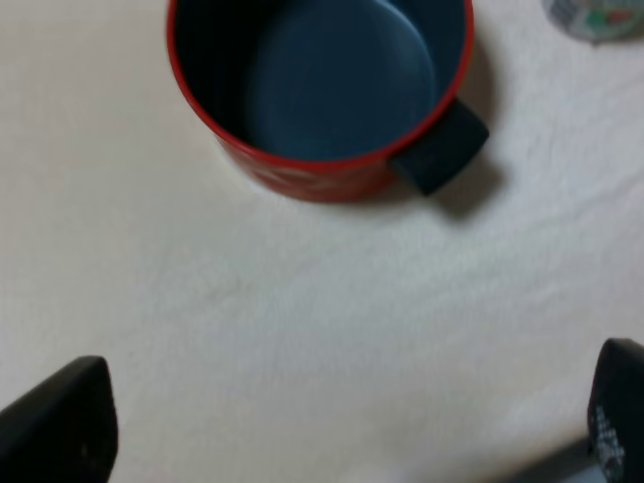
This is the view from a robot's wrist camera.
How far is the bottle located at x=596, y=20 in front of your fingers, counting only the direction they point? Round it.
The fingertips would come level with the bottle located at x=596, y=20 after a forward move of 25 centimeters.

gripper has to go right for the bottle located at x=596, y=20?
yep

